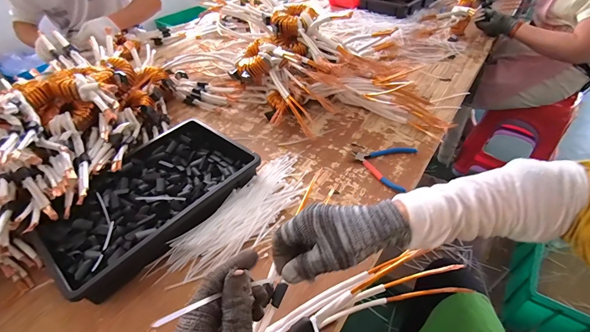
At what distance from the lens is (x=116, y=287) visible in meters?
0.485

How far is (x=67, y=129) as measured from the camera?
2.093 feet

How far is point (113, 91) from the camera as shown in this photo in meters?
0.606

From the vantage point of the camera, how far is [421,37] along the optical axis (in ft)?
3.466

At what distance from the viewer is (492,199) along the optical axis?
289mm

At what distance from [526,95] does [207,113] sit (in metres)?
1.237

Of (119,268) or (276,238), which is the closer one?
(276,238)

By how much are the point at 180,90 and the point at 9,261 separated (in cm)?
54.5

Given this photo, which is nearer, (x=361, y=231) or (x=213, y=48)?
(x=361, y=231)

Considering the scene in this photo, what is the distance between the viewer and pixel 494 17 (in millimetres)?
1088

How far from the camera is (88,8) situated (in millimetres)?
1202

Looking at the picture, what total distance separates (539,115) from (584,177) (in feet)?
4.033

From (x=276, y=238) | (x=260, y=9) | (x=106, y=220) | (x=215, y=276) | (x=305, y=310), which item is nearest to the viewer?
(x=215, y=276)

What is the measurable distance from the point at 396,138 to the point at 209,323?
1.945 feet

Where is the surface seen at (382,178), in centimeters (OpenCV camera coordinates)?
(18.2, 2.6, 61.8)

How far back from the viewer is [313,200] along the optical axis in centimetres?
59.8

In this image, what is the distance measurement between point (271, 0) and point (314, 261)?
0.820 meters

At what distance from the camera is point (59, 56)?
727 mm

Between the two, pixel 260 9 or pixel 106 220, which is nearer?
pixel 106 220

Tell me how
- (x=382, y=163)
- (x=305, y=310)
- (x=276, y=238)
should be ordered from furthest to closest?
(x=382, y=163), (x=305, y=310), (x=276, y=238)

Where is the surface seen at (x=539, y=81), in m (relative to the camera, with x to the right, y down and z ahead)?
(0.952, -0.332, 1.141)

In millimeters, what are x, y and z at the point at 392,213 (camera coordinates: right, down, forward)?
(93, 45, 285)

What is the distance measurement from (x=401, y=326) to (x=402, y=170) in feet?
2.313
